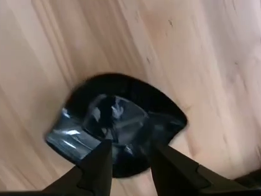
I need the distance from the fingertips to the scalloped plate at pixel (x=113, y=131). Answer in cm.
6.4
